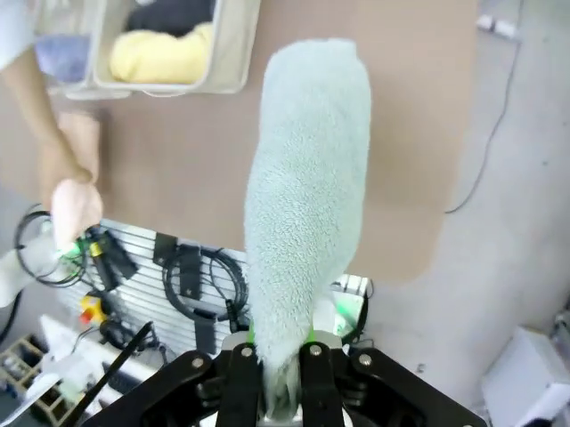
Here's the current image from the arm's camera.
Operator: Estimate how far from the lens the grey-green towel at pixel 308,205 is.
Options: 28.7 cm | 13.1 cm
Robot: 13.1 cm
Operator: Distance of the spot at 75,292 from the lens?
Options: 53.2 cm | 29.8 cm | 95.0 cm
Robot: 95.0 cm
Operator: For the log: distance between the grey-green towel at pixel 308,205 and the spot at 77,397?
Options: 159.6 cm | 247.7 cm
Robot: 159.6 cm
Operator: Which is further off, the spot at 48,76 or the spot at 77,263?
Options: the spot at 77,263 | the spot at 48,76
Robot: the spot at 77,263
Operator: Say the depth of the spot at 311,346.
Options: 10.5 cm | 17.5 cm | 6.3 cm
Robot: 10.5 cm
Operator: How far is the spot at 234,109 located from the spot at 370,176?
Options: 45.8 cm | 24.8 cm | 84.5 cm
Robot: 24.8 cm
